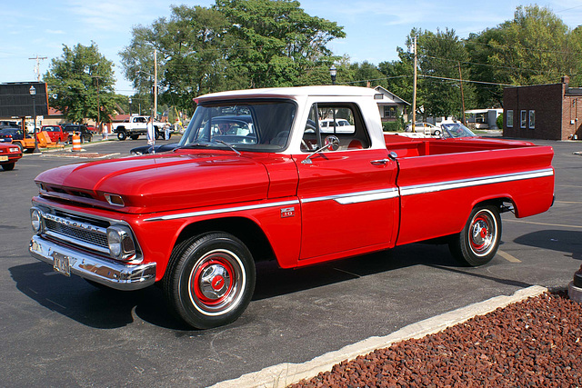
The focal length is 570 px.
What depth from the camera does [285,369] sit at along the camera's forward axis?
11.6 ft

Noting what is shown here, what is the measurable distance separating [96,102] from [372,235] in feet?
251

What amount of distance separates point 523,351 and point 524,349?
60 millimetres

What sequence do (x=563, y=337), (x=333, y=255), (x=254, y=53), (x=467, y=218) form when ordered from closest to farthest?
(x=563, y=337) → (x=333, y=255) → (x=467, y=218) → (x=254, y=53)

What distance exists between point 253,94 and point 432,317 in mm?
2649

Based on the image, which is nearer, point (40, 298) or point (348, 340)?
point (348, 340)

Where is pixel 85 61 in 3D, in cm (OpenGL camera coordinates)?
(-2660, 1722, -7456)

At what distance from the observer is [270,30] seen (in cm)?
6831

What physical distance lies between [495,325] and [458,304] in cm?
81

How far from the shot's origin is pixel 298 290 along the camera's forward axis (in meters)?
5.84

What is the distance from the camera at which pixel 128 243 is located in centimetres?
420

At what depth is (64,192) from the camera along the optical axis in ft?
16.1

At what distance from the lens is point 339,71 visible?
69.2m

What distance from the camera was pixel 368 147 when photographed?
228 inches

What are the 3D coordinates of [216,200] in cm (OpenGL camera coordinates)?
(-58, -5, -449)

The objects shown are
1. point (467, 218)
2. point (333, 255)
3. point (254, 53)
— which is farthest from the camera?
point (254, 53)

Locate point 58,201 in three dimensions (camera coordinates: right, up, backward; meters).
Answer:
(-2.03, -0.06, -5.02)

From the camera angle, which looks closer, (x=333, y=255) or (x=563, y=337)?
(x=563, y=337)

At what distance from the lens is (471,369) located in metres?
3.67

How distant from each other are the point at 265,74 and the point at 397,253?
200 ft

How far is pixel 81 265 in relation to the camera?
14.6ft

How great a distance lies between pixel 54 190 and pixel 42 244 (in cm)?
48

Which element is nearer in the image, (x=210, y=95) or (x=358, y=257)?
(x=210, y=95)
